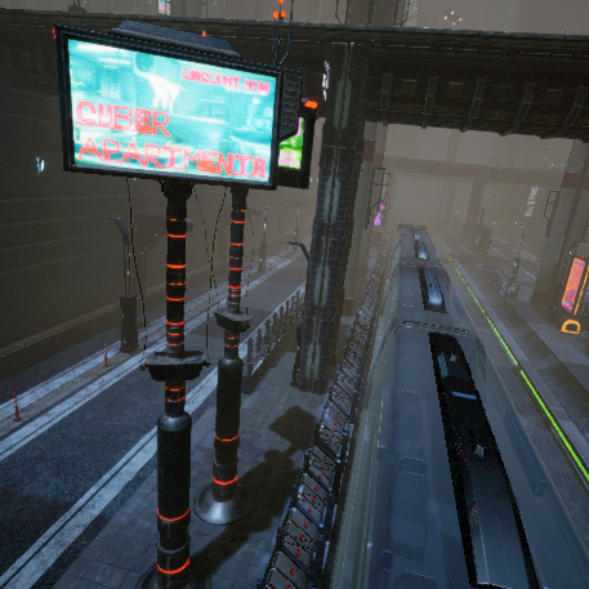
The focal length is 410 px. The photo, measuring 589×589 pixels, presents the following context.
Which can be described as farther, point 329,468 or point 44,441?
point 44,441

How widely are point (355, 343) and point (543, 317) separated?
58.3 ft

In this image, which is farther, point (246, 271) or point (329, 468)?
point (246, 271)

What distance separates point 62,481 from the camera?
424 inches

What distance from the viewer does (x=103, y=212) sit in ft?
72.5

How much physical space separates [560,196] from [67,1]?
63282 millimetres

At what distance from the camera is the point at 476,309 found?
33272 millimetres

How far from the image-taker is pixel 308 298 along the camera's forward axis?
15077mm

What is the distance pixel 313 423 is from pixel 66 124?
38.1 feet

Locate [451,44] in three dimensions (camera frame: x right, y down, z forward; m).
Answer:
(4.57, -7.24, 11.80)

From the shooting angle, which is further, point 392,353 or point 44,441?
point 44,441

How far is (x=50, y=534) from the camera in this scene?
9.26m

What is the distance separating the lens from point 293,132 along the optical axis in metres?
5.63

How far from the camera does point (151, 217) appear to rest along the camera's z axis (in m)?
23.9

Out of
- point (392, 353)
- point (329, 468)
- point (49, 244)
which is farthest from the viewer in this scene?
point (49, 244)

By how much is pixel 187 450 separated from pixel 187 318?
15.8 meters

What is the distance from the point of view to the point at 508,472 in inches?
551

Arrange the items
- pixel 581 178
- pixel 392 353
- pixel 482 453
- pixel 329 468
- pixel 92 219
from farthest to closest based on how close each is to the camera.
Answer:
pixel 581 178 > pixel 92 219 > pixel 329 468 > pixel 392 353 > pixel 482 453

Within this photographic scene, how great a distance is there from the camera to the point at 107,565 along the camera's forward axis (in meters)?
8.64

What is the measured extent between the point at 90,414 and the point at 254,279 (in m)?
19.5

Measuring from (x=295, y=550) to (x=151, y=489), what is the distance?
14.0 ft

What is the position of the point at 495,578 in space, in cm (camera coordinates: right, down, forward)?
(173, 243, 343)

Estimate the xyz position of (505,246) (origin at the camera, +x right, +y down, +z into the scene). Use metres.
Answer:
(35.60, -8.04, 67.63)
